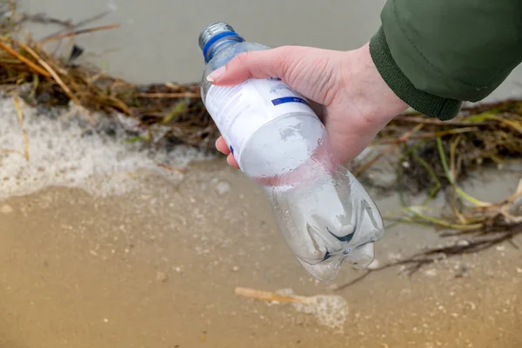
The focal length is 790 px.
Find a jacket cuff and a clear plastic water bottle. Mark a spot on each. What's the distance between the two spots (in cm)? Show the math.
Jacket cuff: at (406, 85), depth ≈ 59.0 cm
Clear plastic water bottle: at (291, 163), depth ≈ 61.1 cm
Gap in the image plane ≈ 10.3 cm
Depth gap = 61.1 - 59.0 = 2.1 cm
Distance = √(gap in the image plane² + depth gap²) = √(10.3² + 2.1²) = 10.5 cm
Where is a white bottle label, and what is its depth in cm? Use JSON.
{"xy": [250, 108], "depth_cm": 57.5}
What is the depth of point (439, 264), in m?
0.79
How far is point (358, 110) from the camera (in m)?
0.63
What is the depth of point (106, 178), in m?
0.82
